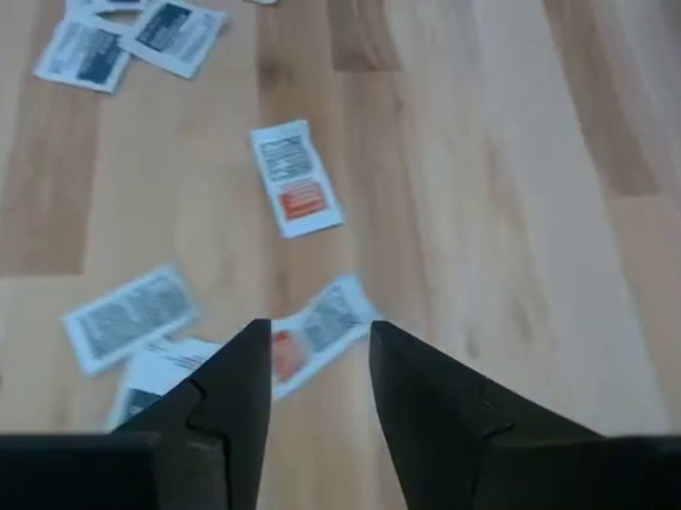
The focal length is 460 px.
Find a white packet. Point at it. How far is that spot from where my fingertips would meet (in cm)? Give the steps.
Where the fingertips would meet: pixel (322, 337), depth ≈ 10.9 cm
White packet: pixel (294, 176), depth ≈ 23.8 cm
Ahead = object depth − fingertip depth = 23.8 − 10.9 = 12.9 cm
Right of the fingertips ≈ -0.2 cm
Down from the fingertips ≈ -6.1 cm
Total distance = √(ahead² + right² + down²) = √(12.9² + (-0.2)² + (-6.1)²) = 14.3 cm
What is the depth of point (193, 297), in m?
0.22
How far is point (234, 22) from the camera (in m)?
0.28
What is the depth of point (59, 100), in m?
0.26
